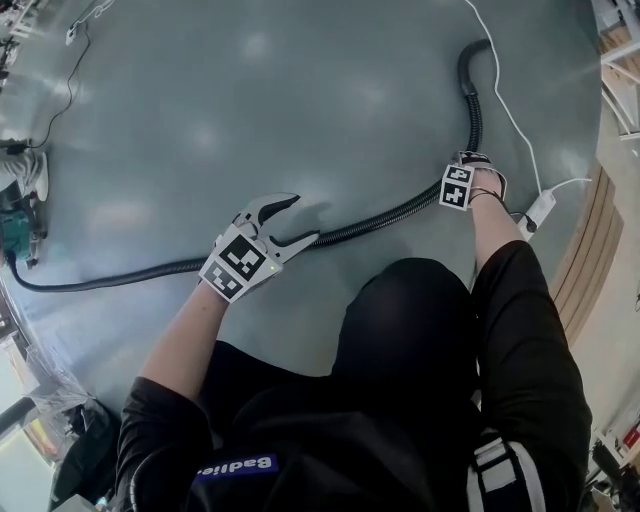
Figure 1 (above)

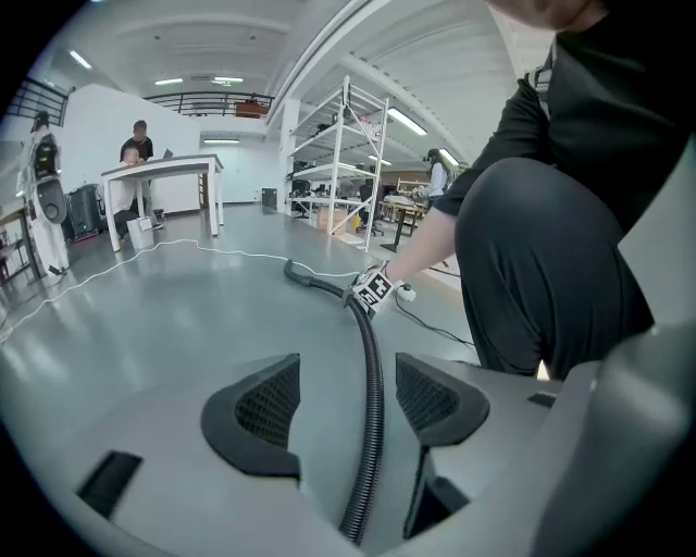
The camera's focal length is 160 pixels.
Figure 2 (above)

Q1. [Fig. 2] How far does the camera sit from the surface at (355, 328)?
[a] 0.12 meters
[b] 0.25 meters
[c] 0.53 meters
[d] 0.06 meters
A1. [c] 0.53 meters

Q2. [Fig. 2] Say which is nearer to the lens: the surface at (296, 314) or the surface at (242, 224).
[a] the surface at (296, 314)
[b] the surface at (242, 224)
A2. [a] the surface at (296, 314)

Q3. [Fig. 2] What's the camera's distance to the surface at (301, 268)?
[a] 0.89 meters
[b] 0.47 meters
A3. [a] 0.89 meters

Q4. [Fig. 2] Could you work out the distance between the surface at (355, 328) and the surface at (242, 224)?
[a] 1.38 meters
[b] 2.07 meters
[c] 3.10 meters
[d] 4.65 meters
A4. [b] 2.07 meters

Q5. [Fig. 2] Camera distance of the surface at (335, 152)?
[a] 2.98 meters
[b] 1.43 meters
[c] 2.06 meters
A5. [b] 1.43 meters

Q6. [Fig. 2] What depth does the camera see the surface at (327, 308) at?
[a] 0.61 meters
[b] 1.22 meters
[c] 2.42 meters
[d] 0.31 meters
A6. [a] 0.61 meters

